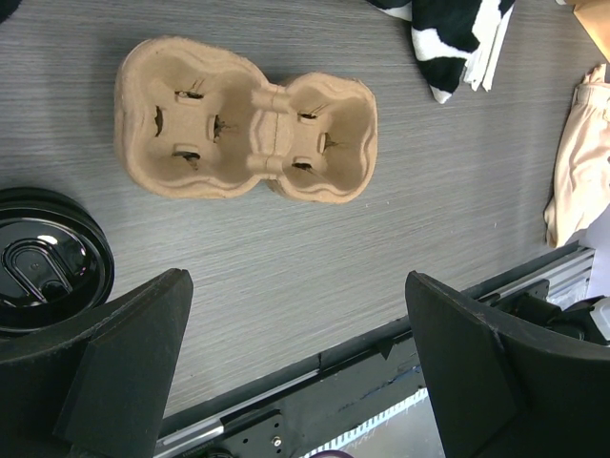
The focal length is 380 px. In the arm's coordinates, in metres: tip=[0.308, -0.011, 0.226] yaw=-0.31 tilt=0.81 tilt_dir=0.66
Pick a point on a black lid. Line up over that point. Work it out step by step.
Black lid: at (58, 264)
Spot straight below the gripper: (173, 202)
Offset right in the image ≈ -0.088 m
Offset up in the image ≈ -0.025 m
Image right, in the arm's axes = (cos(yaw), sin(yaw)) = (cos(-0.31), sin(-0.31)) = (0.952, -0.305)
Image up, in the arm's axes = (-sin(yaw), cos(yaw)) = (0.305, 0.952)
Move = offset right * image right + offset up * image up = -0.088 * (0.952, -0.305) + (-0.025) * (0.305, 0.952) = (-0.091, 0.003) m
New position = tip + move = (0.308, -0.011) + (-0.091, 0.003) = (0.217, -0.008) m
Distance to move = sqrt((-0.091)^2 + 0.003^2) = 0.091 m
Lined up already (within 0.02 m)? 0.091 >= 0.02, so no
